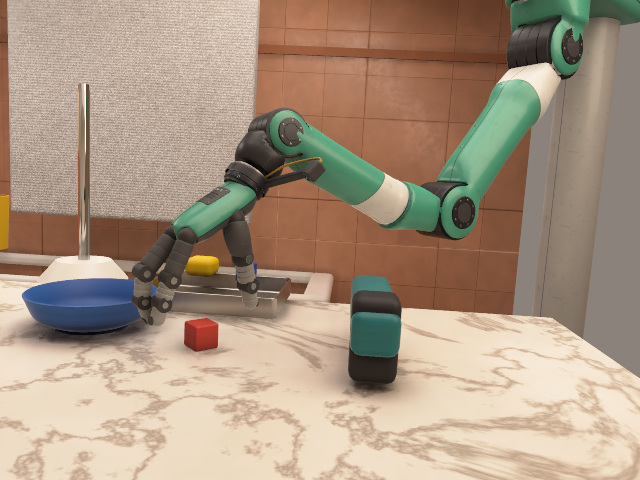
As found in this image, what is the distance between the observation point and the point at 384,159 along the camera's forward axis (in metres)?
3.096

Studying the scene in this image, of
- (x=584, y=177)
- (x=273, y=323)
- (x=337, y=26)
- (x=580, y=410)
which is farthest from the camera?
(x=337, y=26)

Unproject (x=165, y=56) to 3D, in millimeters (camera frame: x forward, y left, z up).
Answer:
(2671, 804, 955)

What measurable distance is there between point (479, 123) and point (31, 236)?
3.159 m

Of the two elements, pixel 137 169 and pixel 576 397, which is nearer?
pixel 576 397

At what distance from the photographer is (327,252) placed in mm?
3183

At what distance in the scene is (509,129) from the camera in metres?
0.966

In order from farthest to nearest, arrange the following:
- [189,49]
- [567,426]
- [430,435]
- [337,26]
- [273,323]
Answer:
1. [337,26]
2. [189,49]
3. [273,323]
4. [567,426]
5. [430,435]

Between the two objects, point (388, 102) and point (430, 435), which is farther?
point (388, 102)

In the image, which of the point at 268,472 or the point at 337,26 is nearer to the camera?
the point at 268,472

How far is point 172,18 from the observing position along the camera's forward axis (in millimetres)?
2646

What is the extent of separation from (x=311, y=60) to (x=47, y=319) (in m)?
2.674

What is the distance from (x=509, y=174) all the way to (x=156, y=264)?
2.798m

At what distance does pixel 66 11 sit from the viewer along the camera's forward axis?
267.5 cm

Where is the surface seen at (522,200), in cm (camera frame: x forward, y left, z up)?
(307.4, -121.2, 23.7)

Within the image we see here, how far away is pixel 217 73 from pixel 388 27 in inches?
41.89

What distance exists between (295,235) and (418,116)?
3.379 ft

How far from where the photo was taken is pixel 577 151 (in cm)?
116.6

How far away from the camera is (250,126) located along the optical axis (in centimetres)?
75.5

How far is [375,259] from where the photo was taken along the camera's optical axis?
3.170m

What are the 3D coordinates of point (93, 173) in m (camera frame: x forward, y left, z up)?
(2.766, 1.220, 0.358)

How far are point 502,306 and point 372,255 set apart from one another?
0.857 meters

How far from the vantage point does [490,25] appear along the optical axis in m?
2.971
